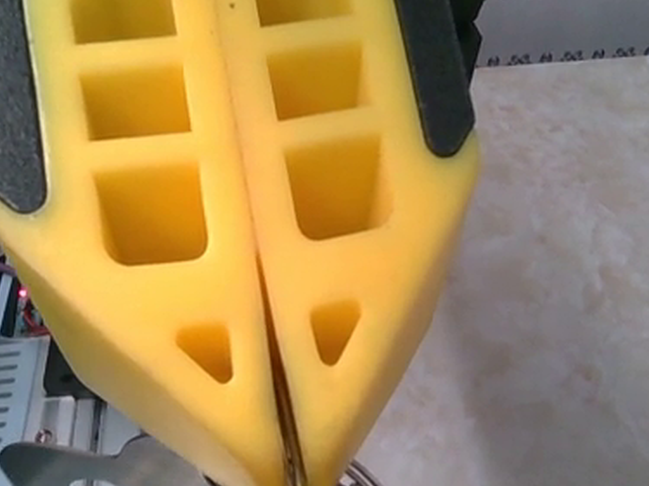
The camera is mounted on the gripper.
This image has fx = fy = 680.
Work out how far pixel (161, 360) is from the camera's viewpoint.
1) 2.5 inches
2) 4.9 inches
1)
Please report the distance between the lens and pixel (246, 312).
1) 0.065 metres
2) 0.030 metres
1)
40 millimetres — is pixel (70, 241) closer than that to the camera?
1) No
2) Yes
1)
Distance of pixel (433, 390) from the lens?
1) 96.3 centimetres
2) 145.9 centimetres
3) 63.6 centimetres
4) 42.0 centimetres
4)
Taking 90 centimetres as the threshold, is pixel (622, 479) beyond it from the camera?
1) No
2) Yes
1)
